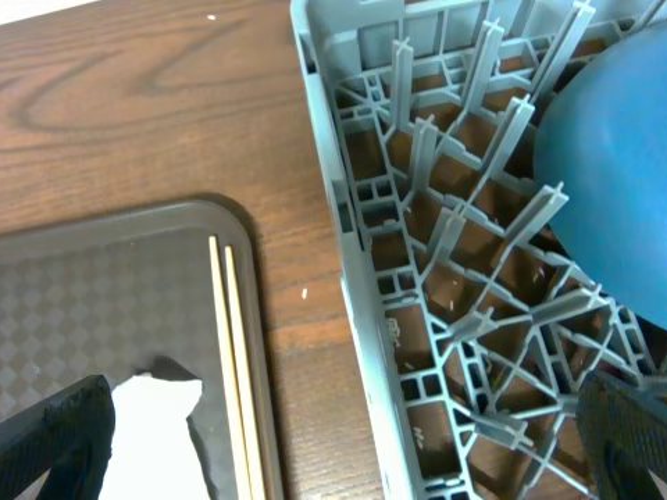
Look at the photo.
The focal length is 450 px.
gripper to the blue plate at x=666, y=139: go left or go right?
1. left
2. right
2

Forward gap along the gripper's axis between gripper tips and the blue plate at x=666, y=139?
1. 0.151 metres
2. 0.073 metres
1

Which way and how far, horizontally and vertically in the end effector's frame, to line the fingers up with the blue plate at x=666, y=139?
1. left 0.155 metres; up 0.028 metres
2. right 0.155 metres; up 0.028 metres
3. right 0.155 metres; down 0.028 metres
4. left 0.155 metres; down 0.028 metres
2

